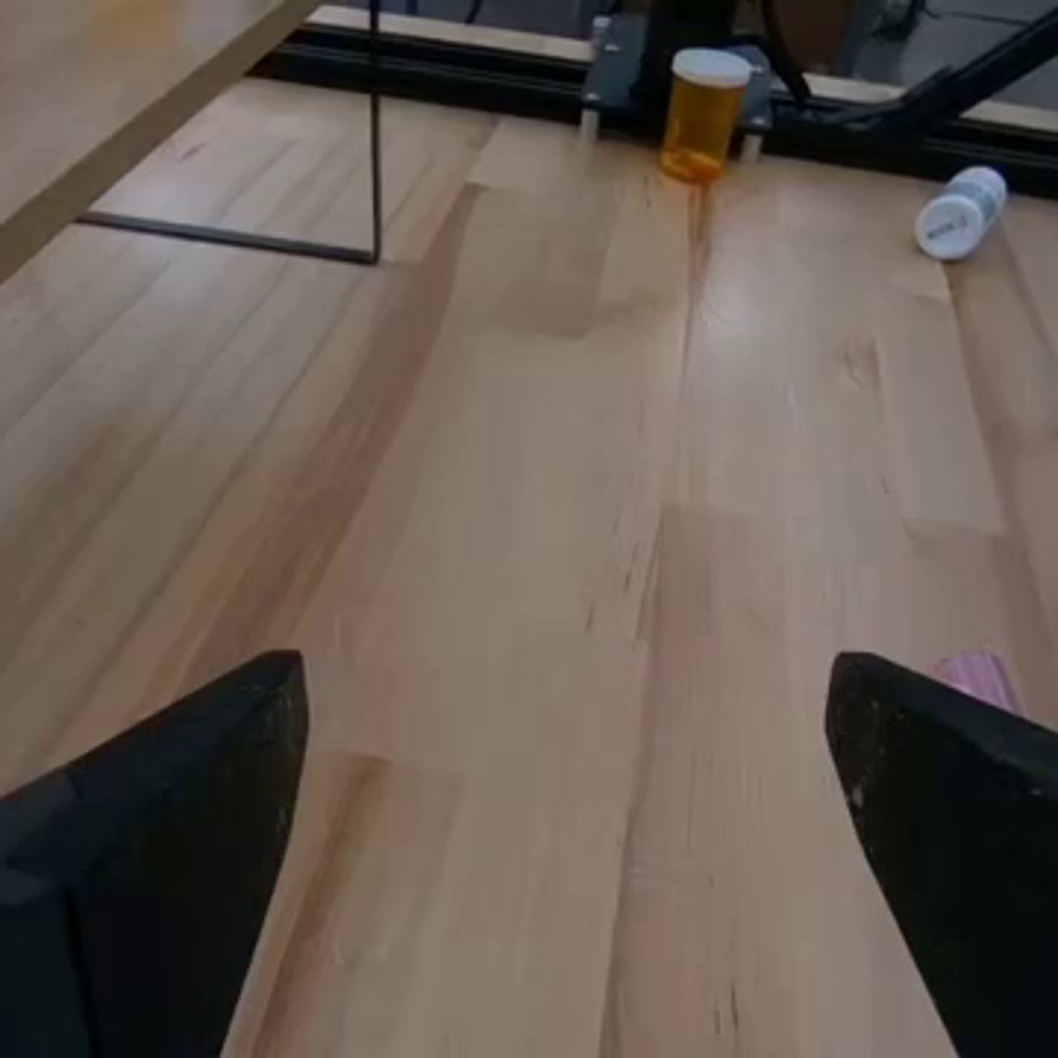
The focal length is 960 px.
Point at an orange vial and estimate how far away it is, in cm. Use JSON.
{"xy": [706, 72], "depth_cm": 57.2}
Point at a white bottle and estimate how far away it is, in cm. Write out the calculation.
Location: (962, 216)
Edges: (927, 254), (998, 176)
Size in the image = sqrt((998 - 927)^2 + (254 - 176)^2) = 105 px
Physical size: about 6.3 cm
Depth = focal length * physical size / size in the image = 960 * 6.3 / 105 = 57.6 cm
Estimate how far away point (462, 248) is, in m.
0.511
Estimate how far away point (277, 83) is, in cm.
66.8
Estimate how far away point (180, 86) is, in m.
0.255
